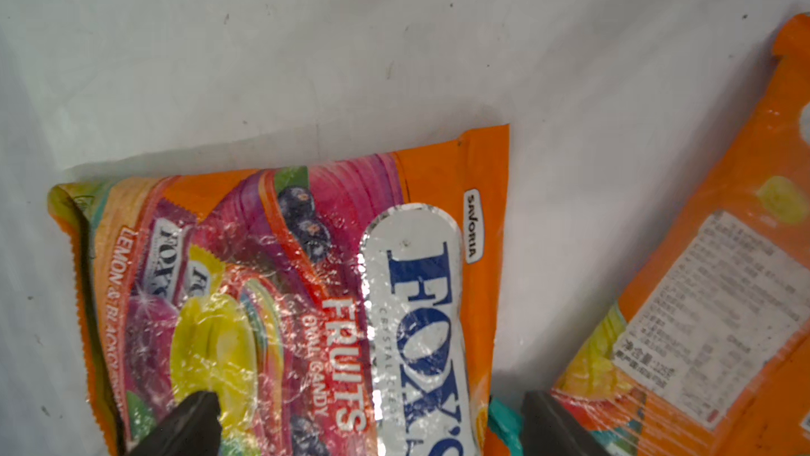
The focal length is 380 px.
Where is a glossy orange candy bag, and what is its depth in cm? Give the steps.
Pixel: (297, 289)
Endpoints: (88, 370), (495, 316)
Apparent size = sqrt((495 - 88)**2 + (370 - 316)**2) = 411 px
Real size ~ 15.0 cm
Distance from the camera = focal length * real size / apparent size = 380 * 15.0 / 411 = 13.9 cm
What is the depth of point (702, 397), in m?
0.134
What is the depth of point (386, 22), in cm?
12.8
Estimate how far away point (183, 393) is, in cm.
13.7
